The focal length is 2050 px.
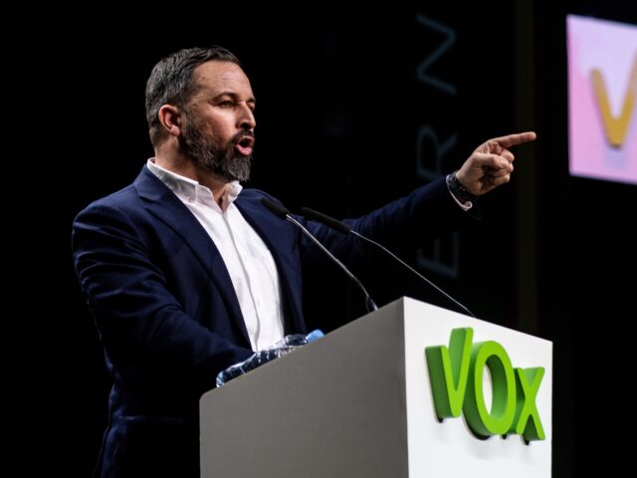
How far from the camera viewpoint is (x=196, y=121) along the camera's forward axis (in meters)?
4.80

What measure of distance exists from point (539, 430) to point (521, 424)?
12 centimetres

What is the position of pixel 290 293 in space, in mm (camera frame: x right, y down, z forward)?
(-63, 121, 4570)

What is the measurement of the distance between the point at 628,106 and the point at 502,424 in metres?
6.08

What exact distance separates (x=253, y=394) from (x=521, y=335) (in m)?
0.47

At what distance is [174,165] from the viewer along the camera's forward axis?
190 inches

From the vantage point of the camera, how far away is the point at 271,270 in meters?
4.63

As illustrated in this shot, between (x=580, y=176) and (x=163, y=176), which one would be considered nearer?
(x=163, y=176)

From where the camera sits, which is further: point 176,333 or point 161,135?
point 161,135

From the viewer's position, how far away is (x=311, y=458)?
9.93 ft

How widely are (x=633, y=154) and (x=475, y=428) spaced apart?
6187 mm

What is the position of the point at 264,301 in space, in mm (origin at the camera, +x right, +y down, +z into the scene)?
(-118, 135, 4465)

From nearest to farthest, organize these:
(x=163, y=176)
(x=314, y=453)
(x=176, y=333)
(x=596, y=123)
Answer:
(x=314, y=453), (x=176, y=333), (x=163, y=176), (x=596, y=123)

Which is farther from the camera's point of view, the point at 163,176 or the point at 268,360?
the point at 163,176

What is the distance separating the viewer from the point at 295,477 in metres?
3.05

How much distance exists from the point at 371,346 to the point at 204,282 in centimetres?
137

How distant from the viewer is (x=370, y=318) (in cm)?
295

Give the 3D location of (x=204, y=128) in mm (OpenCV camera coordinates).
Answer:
(-266, -256, 4781)

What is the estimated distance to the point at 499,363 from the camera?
3.17 m

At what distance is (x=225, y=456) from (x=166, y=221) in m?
1.15

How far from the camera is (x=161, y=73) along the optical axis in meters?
5.02

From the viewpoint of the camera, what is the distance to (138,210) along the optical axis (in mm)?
4363

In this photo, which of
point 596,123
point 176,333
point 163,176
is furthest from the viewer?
point 596,123
